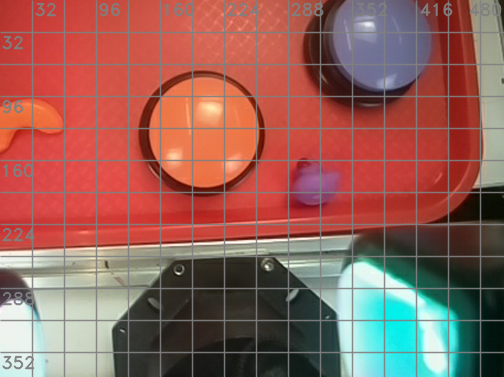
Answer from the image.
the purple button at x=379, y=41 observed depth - 269 millimeters.
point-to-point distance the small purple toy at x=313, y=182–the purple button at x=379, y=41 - 106 millimeters.
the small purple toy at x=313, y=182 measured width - 30 millimeters.
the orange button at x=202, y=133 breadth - 82 millimeters.
